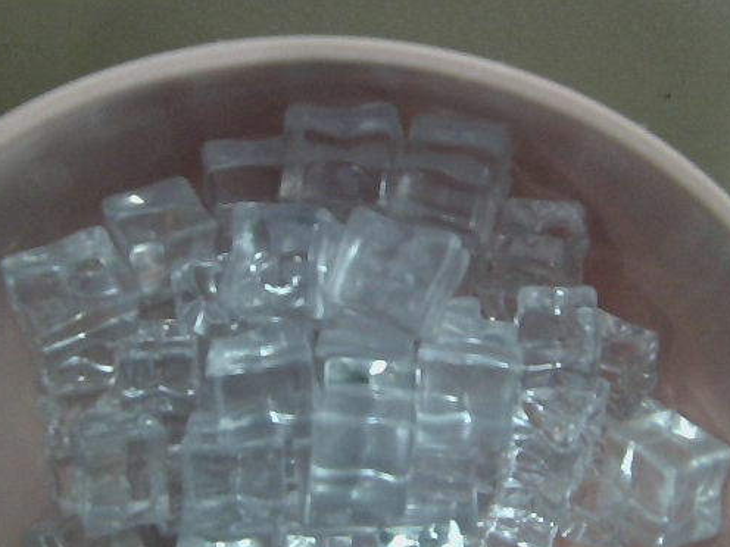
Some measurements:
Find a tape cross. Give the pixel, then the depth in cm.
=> tape cross not visible
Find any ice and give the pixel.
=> 331,380
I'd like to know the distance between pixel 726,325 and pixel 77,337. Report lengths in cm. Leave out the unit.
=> 14.4
